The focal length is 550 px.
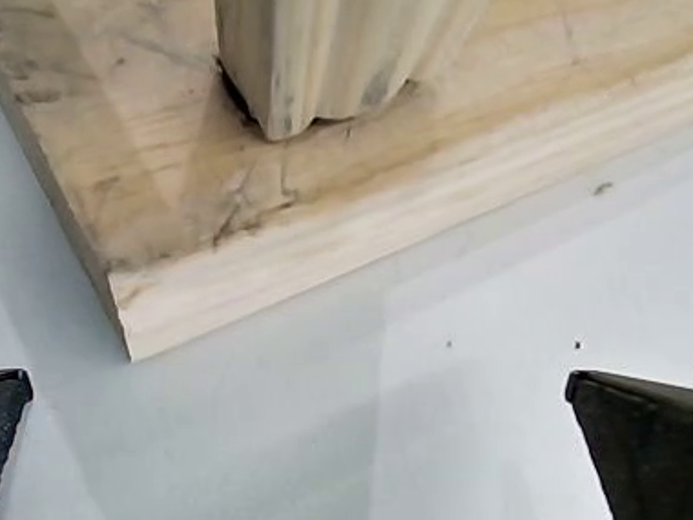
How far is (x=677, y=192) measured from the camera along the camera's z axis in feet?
0.55

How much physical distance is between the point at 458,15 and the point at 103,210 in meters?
0.06

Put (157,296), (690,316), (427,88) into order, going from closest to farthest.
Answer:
(157,296) < (427,88) < (690,316)

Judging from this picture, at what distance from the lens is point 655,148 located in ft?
0.57

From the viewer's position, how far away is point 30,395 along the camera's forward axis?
0.318ft

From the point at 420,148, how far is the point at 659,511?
69 millimetres

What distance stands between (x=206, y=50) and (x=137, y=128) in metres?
0.02

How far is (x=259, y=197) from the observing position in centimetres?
10.0

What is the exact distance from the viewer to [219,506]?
0.10 meters

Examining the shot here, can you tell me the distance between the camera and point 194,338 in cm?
11.1

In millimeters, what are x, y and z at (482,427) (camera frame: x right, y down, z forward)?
(30, 37, 119)

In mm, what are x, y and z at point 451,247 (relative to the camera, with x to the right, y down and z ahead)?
(25, -3, 139)

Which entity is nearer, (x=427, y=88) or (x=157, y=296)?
(x=157, y=296)

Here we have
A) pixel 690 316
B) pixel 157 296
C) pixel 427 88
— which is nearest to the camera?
pixel 157 296

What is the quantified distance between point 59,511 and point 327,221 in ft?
0.24

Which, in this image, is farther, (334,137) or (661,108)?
(661,108)

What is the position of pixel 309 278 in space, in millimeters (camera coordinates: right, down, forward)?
(-8, 4, 118)

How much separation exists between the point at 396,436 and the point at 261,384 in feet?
0.10

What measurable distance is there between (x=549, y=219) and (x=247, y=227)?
8.9 centimetres

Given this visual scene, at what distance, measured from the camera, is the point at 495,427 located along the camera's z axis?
0.12 metres

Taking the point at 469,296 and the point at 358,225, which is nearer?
the point at 358,225

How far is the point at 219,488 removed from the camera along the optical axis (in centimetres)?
9.9

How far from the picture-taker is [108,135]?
0.10m
